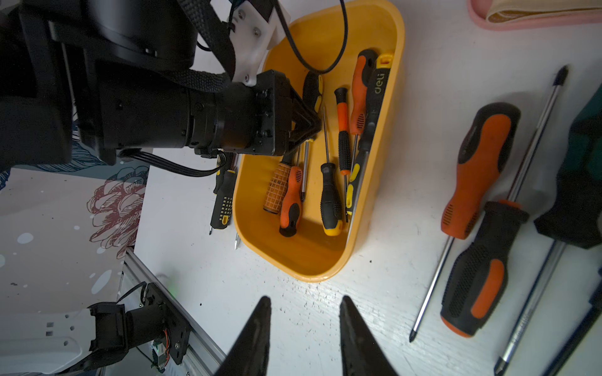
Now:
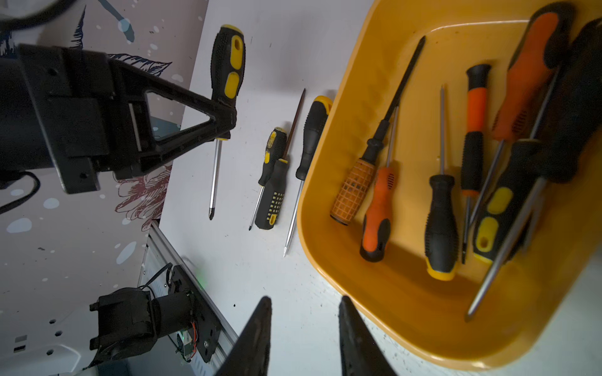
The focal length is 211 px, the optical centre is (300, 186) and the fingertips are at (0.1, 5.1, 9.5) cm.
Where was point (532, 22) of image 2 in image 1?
[357, 60]
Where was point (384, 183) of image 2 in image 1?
[294, 178]
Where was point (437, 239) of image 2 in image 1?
[326, 206]
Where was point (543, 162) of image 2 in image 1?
[368, 143]
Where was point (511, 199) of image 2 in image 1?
[359, 170]
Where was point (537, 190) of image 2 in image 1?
[366, 160]
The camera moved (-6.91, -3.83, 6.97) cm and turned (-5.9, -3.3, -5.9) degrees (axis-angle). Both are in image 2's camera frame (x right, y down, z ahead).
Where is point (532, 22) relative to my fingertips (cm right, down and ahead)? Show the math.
Same point in image 1: (357, 60)
Lens distortion: small
Corrected for the turn = (357, 60) rotated by (5.9, 3.3, 5.9) degrees = (390, 34)
Shift in x = 390 − 532 = -142 px
Pixels from centre = 390 − 300 = 90 px
Depth = (focal length × move right − pixels from centre × move ahead) / shift = (211 × (-6.91) − 90 × 6.97) / (-142) = (-1458.01 − 627.3) / (-142) = -2085.31 / (-142) = 14.7 cm
Right of the camera ≈ 16.2 cm
Down from the camera ≈ -10.7 cm
From the fingertips = (right, down, depth) − fingertips = (16.2, -10.7, 14.7) − (0.1, 5.1, 9.5) = (16.1, -15.8, 5.2) cm
Between the fingers? no
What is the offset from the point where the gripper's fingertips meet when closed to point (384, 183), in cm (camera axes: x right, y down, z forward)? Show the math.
Same point in image 1: (294, 178)
Lens distortion: small
Corrected for the turn = (294, 178) rotated by (5.9, 3.3, 5.9) degrees = (308, 156)
Shift in x = 308 − 384 = -76 px
Pixels from centre = 308 − 300 = 8 px
Depth = (focal length × move right − pixels from centre × move ahead) / shift = (211 × (-6.91) − 8 × 6.97) / (-76) = (-1458.01 − 55.76) / (-76) = -1513.77 / (-76) = 19.9 cm
Right of the camera = (x − centre x) × depth / focal length = (384 − 300) × 19.9 / 211 = 7.9 cm
Down from the camera = (y − centre y) × depth / focal length = (183 − 186) × 19.9 / 211 = -0.3 cm
From the fingertips = (right, down, depth) − fingertips = (7.9, -0.3, 19.9) − (0.1, 5.1, 9.5) = (7.8, -5.4, 10.4) cm
Between the fingers? no
